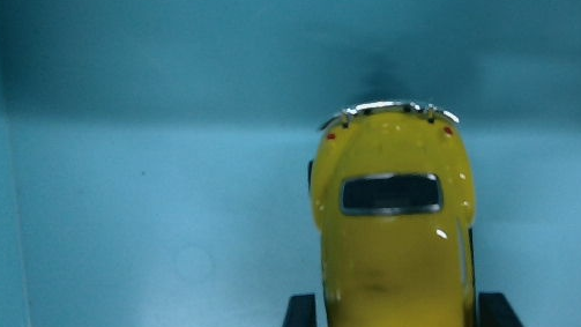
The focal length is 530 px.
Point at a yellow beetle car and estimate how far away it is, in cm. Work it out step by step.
Position in the image: (389, 177)
Opposite edges: (322, 260), (471, 252)
Size in pixels = √((471 − 322)² + (260 − 252)²) = 149 px
Real size ≈ 3.9 cm
Distance from the camera = focal length × real size / size in pixels = 530 × 3.9 / 149 = 13.9 cm
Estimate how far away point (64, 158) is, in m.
0.19
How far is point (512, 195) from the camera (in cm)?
18.8
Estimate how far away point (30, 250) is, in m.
0.19
